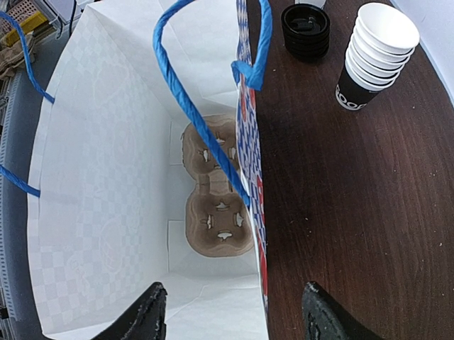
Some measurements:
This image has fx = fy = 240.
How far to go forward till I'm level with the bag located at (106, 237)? Close to 9.8 centimeters.
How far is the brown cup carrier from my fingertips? It's 29.2 centimeters.
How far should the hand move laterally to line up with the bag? 12.1 centimeters left, roughly.
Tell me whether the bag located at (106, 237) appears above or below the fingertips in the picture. The bag located at (106, 237) appears above the fingertips in the picture.
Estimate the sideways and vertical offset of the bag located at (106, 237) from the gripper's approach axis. It's 12.1 centimeters left and 5.6 centimeters down.
